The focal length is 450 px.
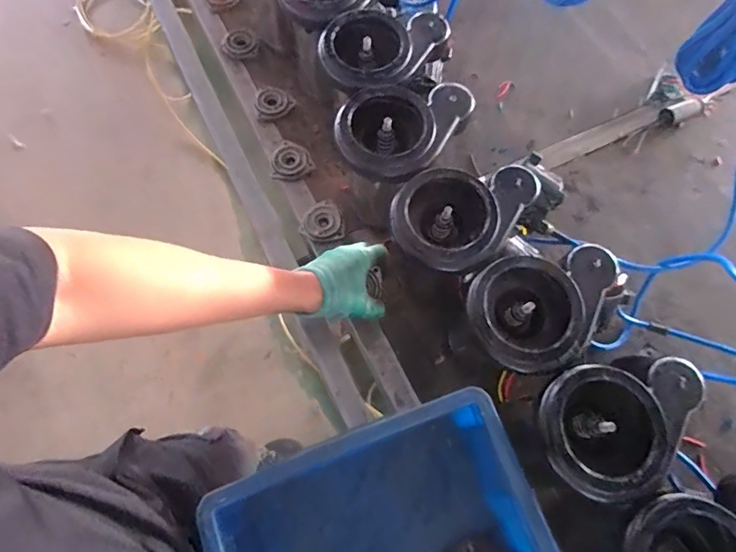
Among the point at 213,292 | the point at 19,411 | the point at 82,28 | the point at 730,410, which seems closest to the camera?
the point at 213,292

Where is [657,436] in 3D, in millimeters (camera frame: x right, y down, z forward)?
(261, 144, 408)

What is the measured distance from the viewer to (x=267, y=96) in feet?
2.428

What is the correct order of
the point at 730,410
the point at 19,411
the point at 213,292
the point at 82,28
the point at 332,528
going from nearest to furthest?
the point at 213,292
the point at 332,528
the point at 730,410
the point at 19,411
the point at 82,28

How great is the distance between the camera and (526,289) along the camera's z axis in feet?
1.602

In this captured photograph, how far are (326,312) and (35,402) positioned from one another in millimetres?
1123

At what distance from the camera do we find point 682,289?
0.665 m

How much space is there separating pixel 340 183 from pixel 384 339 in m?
0.257

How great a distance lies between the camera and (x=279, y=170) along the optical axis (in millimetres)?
697

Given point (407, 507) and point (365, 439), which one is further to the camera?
point (407, 507)

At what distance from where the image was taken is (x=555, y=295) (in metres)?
0.484

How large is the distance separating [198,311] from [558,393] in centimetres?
34.4

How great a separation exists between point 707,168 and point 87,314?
0.887m

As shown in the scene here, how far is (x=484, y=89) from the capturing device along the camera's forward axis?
771mm

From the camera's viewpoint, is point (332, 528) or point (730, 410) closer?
point (332, 528)

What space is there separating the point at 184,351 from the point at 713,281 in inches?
50.79

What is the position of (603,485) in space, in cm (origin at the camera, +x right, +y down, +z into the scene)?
(20.6, 18.4, 39.7)

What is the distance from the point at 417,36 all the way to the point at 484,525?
0.594 m

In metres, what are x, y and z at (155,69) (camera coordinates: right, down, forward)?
(-0.814, -0.790, 1.732)

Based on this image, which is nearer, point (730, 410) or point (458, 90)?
point (458, 90)

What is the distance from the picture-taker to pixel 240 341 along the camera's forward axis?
1421mm

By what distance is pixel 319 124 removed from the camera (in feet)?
2.396

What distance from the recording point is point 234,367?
1380 millimetres
